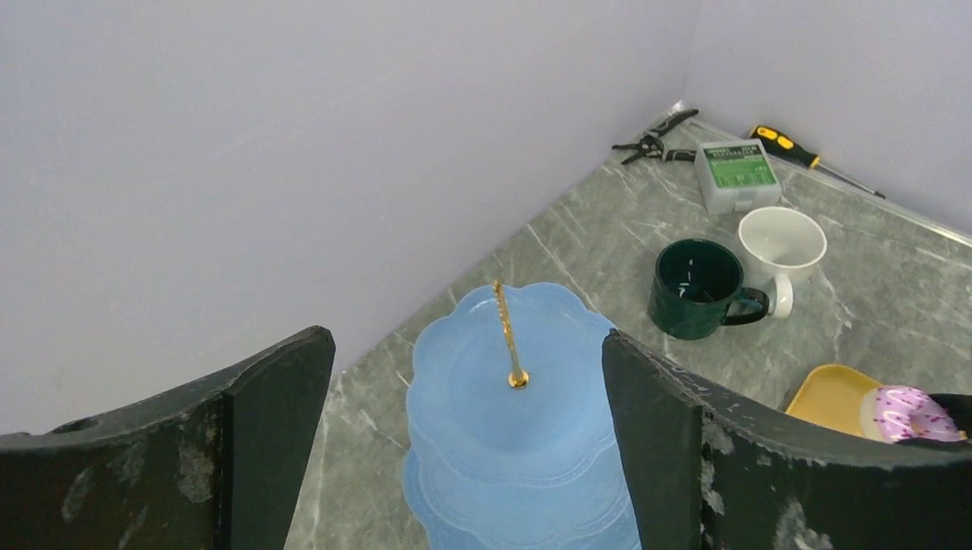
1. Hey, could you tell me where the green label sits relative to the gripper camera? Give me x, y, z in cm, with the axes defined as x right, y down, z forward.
(34.7, -16.1, 67.6)
